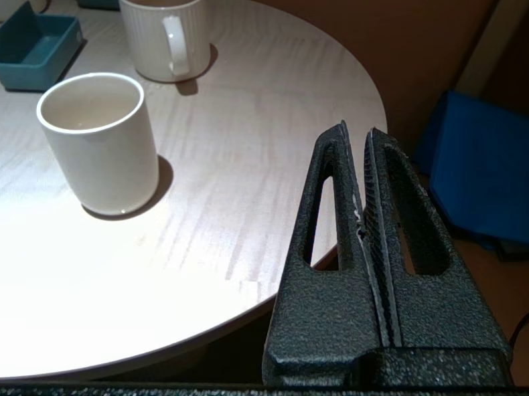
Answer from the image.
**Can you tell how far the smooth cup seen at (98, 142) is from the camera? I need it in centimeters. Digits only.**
30.2

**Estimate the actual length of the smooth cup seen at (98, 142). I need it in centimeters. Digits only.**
11.7

